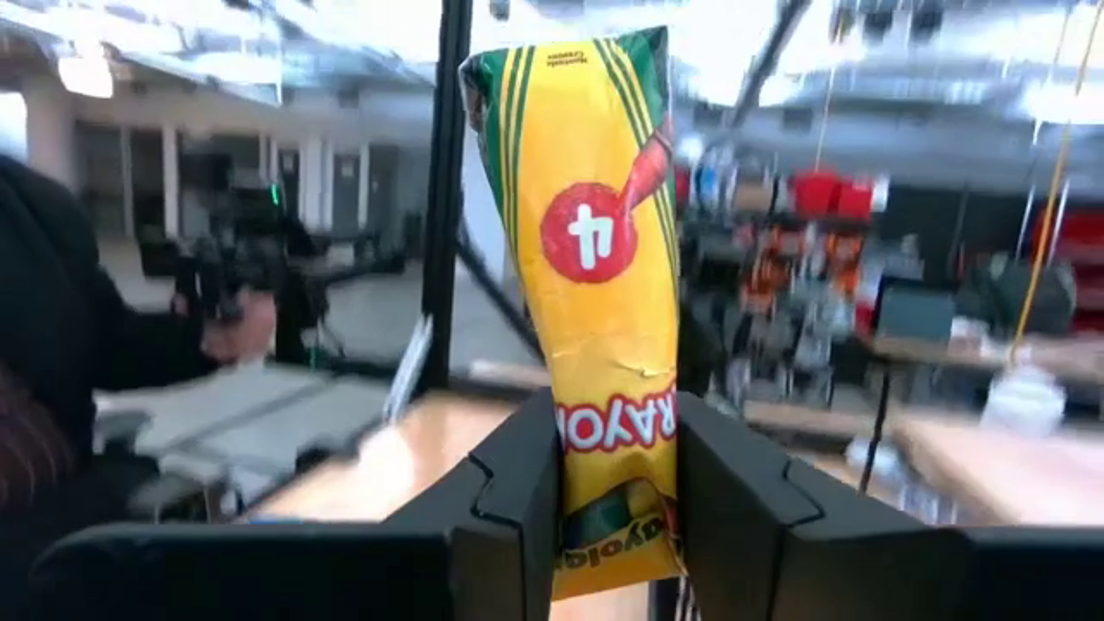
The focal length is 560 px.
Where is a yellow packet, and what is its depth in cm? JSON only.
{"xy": [570, 119], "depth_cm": 8.4}
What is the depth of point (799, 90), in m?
3.673
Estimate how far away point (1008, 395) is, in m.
0.553
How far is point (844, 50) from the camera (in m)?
3.572
